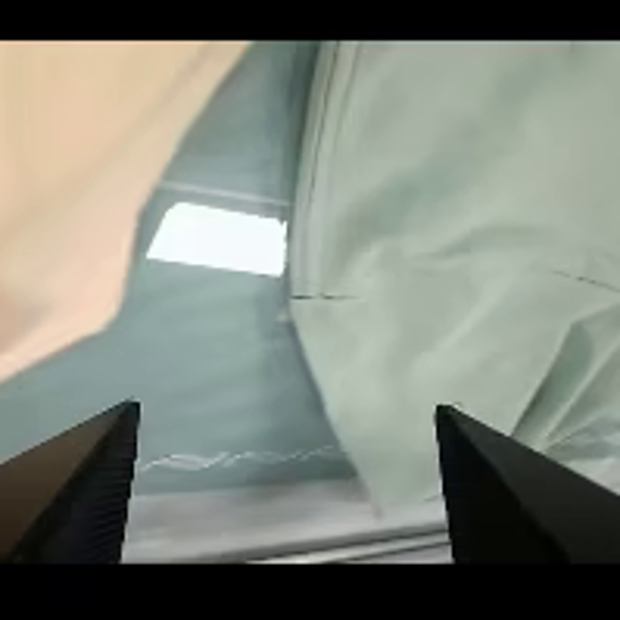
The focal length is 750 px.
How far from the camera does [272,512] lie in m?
0.358

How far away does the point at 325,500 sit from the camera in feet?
1.213

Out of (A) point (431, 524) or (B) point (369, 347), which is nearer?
(B) point (369, 347)

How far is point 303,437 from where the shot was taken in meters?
0.326

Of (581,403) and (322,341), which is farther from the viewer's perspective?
(581,403)

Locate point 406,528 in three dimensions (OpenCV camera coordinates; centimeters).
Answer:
(5.5, 12.4, 42.6)

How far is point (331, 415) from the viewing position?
0.317 m

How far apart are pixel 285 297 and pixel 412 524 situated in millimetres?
217

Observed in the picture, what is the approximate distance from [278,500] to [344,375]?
0.283 feet

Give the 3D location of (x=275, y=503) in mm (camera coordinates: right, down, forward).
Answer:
(-16, 91, 353)

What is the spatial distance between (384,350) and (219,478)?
0.299 feet

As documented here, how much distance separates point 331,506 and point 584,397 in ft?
0.477

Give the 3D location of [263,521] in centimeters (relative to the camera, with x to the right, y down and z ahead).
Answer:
(-2.3, 10.2, 36.0)

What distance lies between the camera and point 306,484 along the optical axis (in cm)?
35.3

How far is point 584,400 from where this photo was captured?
40.1 cm

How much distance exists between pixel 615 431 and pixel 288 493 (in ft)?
0.699

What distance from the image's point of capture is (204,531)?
34.5 cm

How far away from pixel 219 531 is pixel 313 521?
0.053 m

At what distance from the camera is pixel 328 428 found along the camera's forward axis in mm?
329

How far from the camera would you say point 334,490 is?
36.7 cm

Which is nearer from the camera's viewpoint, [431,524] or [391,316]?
[391,316]
